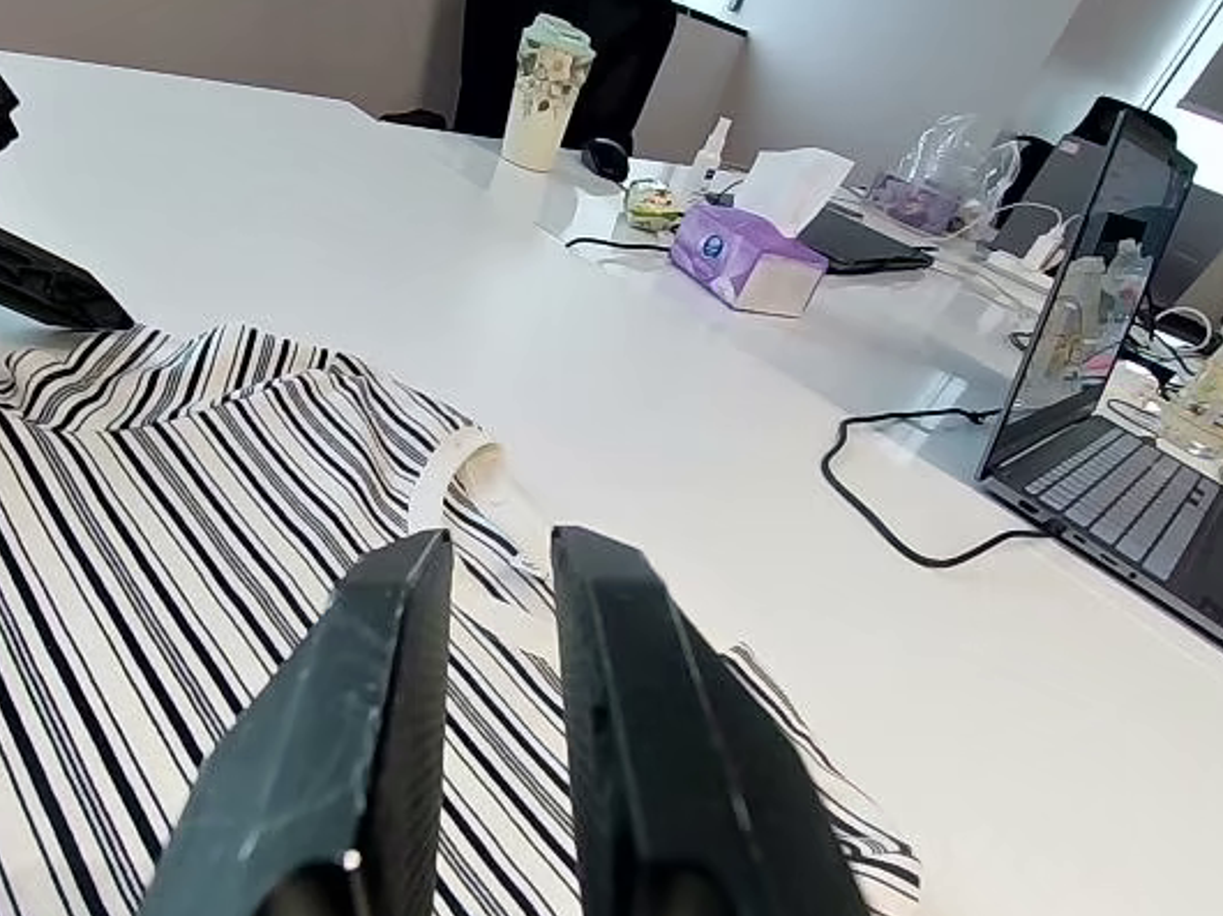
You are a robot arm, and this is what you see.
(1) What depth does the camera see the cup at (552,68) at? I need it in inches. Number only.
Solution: 32
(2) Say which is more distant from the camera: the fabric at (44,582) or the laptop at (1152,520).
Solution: laptop
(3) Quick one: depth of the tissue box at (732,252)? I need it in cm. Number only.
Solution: 68
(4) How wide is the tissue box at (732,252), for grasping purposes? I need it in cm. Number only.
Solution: 9
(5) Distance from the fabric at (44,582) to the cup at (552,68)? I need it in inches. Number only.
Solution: 32
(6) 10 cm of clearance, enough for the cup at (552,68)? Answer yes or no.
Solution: Yes
